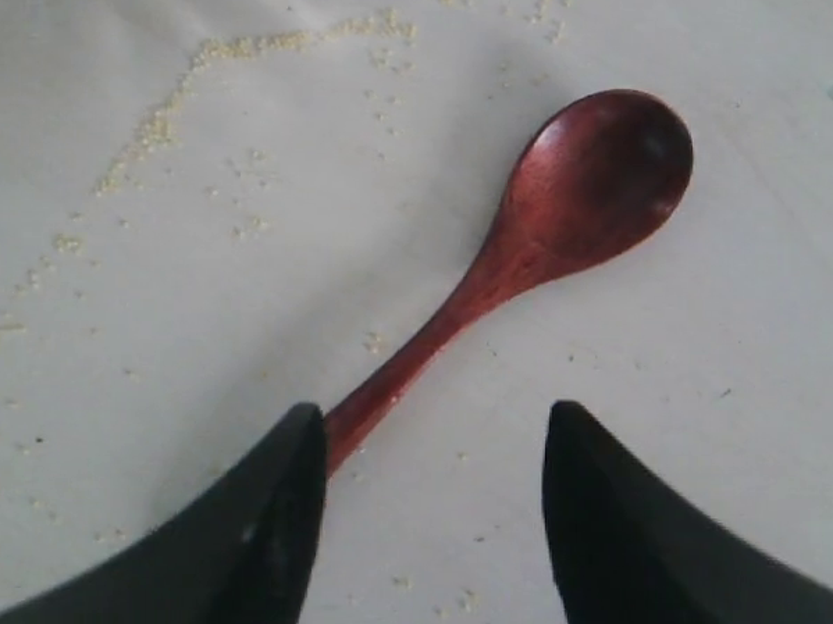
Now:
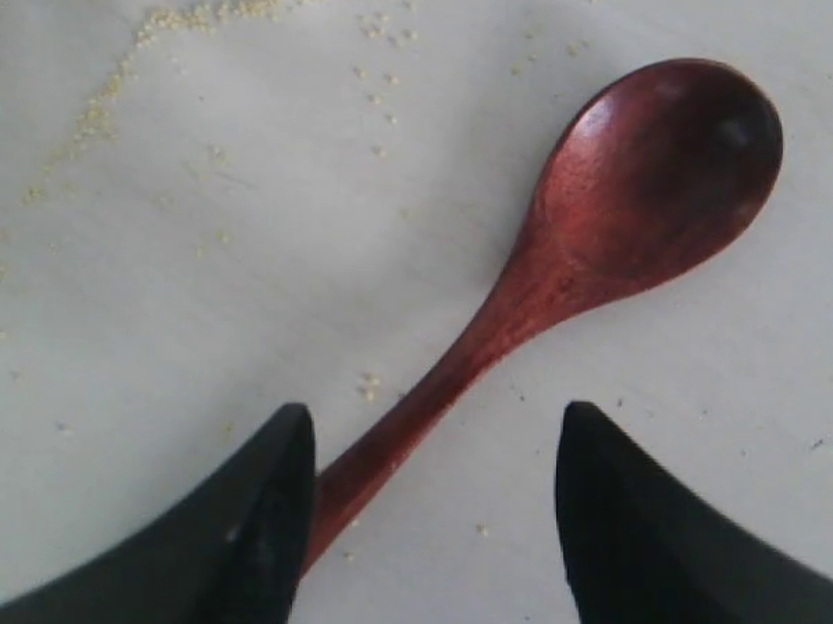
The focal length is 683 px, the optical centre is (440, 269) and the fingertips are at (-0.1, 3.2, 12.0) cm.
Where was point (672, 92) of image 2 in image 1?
[610, 116]
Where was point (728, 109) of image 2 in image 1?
[650, 129]
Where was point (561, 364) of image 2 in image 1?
[524, 326]
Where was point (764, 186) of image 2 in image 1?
[678, 190]
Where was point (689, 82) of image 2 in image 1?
[622, 108]
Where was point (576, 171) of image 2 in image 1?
[537, 175]
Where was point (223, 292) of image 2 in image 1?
[258, 266]
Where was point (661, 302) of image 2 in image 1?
[601, 276]
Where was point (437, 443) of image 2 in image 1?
[426, 386]
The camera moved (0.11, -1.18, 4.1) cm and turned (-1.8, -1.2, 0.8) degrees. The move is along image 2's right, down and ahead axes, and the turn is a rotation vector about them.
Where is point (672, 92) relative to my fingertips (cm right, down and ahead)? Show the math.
Same point in image 1: (610, 116)
Lens distortion: small
With the camera's turn undone = (610, 116) rotated by (1.8, 1.2, -0.8) degrees = (624, 90)
Parallax in x = 624 - 672 = -48 px
Pixels from centre = 624 - 440 = 184 px
Depth = (focal length · move right - pixels from centre · move ahead) / parallax = (683 · 0.11 - 184 · 4.1) / (-48) = (75.13 - 754.4) / (-48) = -679.27 / (-48) = 14.2 cm
Right of the camera = (x - centre x) · depth / focal length = (672 - 440) · 14.2 / 683 = 4.8 cm
Down from the camera = (y - centre y) · depth / focal length = (92 - 269) · 14.2 / 683 = -3.7 cm
From the fingertips = (right, down, depth) - fingertips = (4.8, -3.7, 14.2) - (-0.1, 3.2, 12.0) = (4.9, -6.9, 2.2) cm
If I closed now, would that point be between the fingertips? no
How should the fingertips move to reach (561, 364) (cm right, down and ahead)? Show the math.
Same point in image 1: (524, 326)
Lens distortion: small
With the camera's turn undone = (524, 326) rotated by (1.8, 1.2, -0.8) degrees = (539, 303)
Parallax in y = 303 - 364 = -61 px
Pixels from centre = 303 - 269 = 34 px
Depth = (focal length · move down - pixels from centre · move ahead) / parallax = (683 · (-1.18) - 34 · 4.1) / (-61) = (-805.94 - 139.4) / (-61) = -945.34 / (-61) = 15.5 cm
Right of the camera = (x - centre x) · depth / focal length = (561 - 440) · 15.5 / 683 = 2.7 cm
Down from the camera = (y - centre y) · depth / focal length = (364 - 269) · 15.5 / 683 = 2.2 cm
From the fingertips = (right, down, depth) - fingertips = (2.7, 2.2, 15.5) - (-0.1, 3.2, 12.0) = (2.8, -1.0, 3.5) cm
If I closed now, would that point be between the fingertips? no
